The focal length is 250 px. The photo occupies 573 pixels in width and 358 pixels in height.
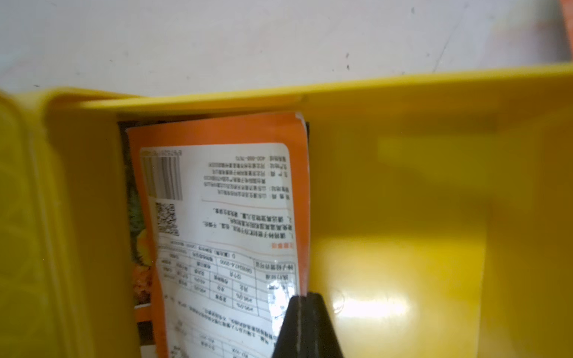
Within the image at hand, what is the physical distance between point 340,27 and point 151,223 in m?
0.124

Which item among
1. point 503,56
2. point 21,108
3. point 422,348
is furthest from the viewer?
point 422,348

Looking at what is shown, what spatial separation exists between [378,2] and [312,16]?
0.094ft

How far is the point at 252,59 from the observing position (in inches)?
4.83

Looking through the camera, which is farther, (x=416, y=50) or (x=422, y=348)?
(x=422, y=348)

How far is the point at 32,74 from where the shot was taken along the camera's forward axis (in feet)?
0.604

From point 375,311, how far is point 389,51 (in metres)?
0.113

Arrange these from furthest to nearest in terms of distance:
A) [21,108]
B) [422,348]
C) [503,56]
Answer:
1. [422,348]
2. [503,56]
3. [21,108]

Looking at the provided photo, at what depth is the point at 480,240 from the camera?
0.101 metres

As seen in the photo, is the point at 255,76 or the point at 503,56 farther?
the point at 255,76

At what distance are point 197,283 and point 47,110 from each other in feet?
0.272

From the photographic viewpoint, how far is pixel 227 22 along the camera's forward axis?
0.124 meters

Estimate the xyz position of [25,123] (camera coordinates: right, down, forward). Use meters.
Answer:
(-0.064, -0.013, 0.066)

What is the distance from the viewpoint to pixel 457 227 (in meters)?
0.103

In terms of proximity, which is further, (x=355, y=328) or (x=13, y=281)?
(x=355, y=328)

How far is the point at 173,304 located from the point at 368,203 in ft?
0.356

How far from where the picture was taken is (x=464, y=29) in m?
0.089

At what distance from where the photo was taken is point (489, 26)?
8.6cm

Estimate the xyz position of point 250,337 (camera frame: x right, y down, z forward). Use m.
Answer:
(-0.015, 0.062, 0.110)

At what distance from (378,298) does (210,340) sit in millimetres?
83

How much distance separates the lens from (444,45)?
0.093m

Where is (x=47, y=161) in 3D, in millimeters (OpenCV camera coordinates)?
(-63, -5, 70)

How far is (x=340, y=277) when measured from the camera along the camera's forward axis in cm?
12.7
